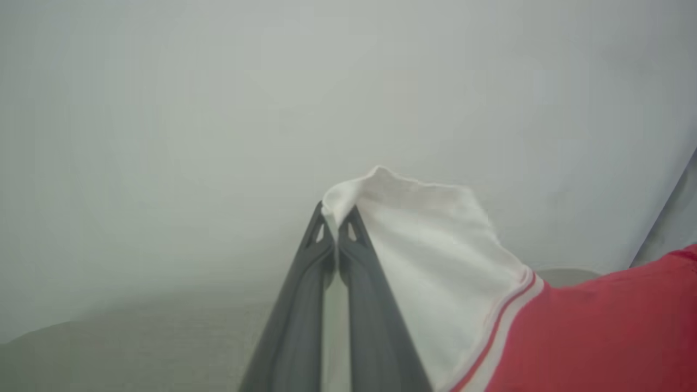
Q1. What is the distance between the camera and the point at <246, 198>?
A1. 526 mm

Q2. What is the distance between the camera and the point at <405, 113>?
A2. 524 mm

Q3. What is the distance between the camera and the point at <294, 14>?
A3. 432 mm

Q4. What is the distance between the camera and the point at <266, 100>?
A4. 468 mm

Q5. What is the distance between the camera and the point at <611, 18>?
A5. 537 mm

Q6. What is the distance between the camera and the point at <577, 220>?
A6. 725 mm

